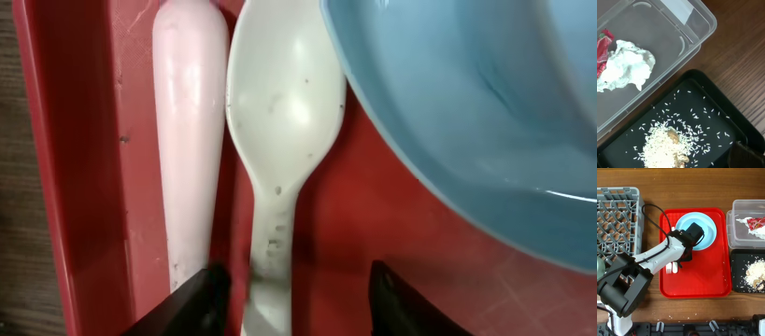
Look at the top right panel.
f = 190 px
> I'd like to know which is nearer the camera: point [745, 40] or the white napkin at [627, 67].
white napkin at [627, 67]
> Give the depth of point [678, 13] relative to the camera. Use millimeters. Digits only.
355
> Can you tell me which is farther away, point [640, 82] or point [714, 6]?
point [714, 6]
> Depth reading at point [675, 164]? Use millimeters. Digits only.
349
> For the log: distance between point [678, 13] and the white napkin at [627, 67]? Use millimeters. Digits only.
142
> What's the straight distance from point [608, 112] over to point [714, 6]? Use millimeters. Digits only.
313
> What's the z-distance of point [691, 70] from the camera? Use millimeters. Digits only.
366
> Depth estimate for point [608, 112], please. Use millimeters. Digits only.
345
